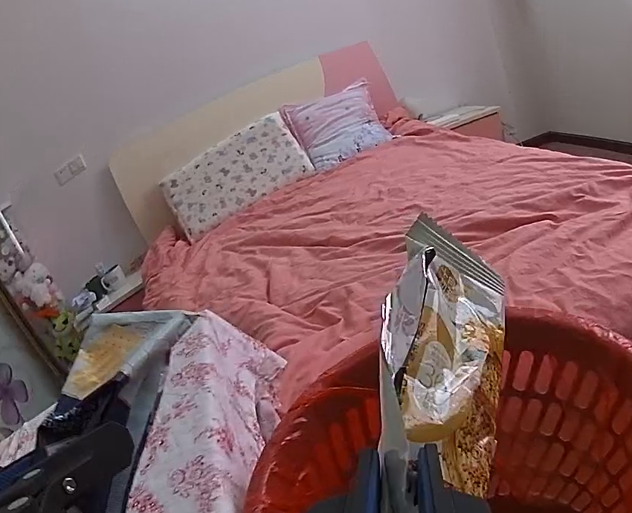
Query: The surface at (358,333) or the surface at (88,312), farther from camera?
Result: The surface at (88,312) is further.
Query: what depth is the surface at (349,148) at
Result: The surface at (349,148) sits about 216 centimeters away.
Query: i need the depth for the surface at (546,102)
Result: That's 269 centimeters.
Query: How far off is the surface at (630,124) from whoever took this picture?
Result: It's about 213 centimeters away.
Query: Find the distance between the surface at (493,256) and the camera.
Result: 88 centimeters, roughly.
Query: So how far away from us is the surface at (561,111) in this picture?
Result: Its depth is about 261 centimeters.
